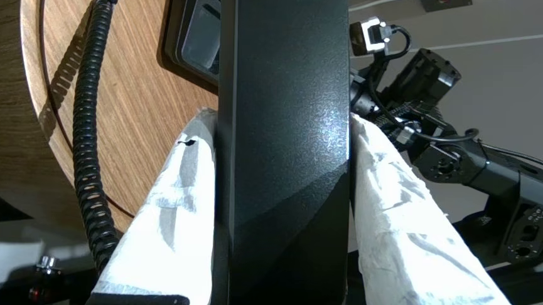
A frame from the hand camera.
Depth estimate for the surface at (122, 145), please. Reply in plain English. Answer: Estimated at 358mm.
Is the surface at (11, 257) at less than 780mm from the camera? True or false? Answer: true
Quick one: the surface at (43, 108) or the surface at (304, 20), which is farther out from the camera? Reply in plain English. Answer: The more distant is the surface at (43, 108).
